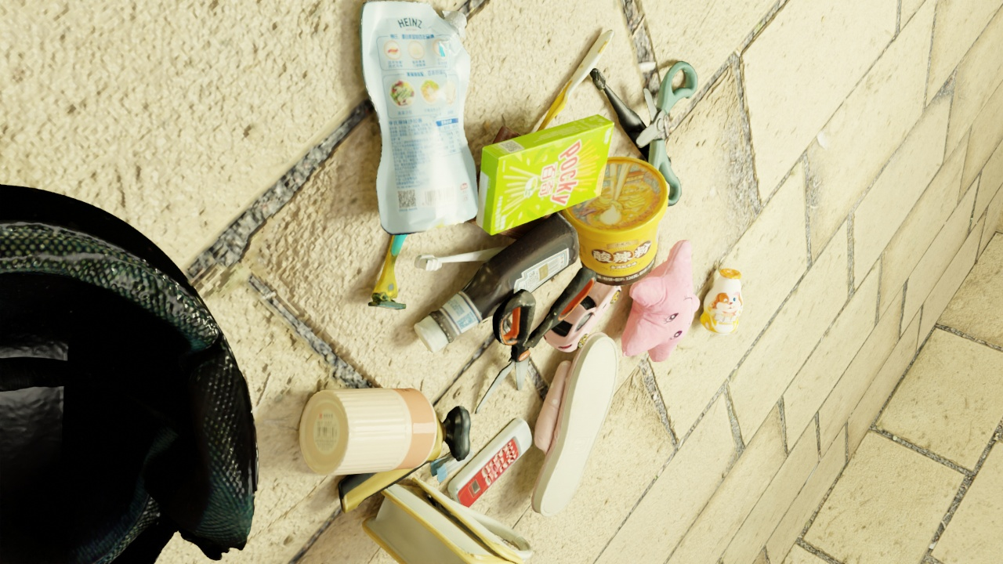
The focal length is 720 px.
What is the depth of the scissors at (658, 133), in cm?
89.4
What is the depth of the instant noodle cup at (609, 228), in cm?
84.1
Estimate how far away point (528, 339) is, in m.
0.82
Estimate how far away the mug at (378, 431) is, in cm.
70.4
